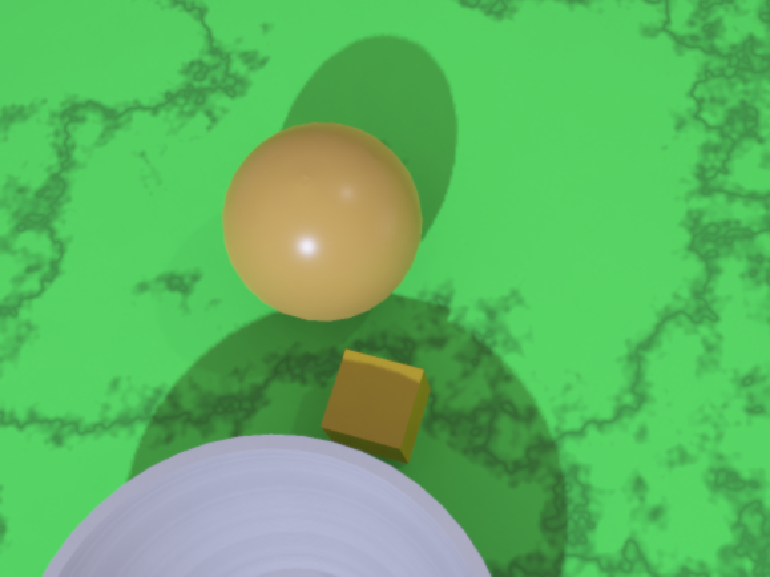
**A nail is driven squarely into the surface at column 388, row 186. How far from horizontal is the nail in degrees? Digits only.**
40

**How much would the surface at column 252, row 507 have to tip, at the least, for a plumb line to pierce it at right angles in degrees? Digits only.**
57

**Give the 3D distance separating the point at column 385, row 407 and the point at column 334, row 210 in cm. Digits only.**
6

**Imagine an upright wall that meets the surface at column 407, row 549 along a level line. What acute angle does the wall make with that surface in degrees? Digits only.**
33

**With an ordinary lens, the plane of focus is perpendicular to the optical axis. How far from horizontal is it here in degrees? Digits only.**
20

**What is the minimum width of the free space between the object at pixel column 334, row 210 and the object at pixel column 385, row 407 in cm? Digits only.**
1

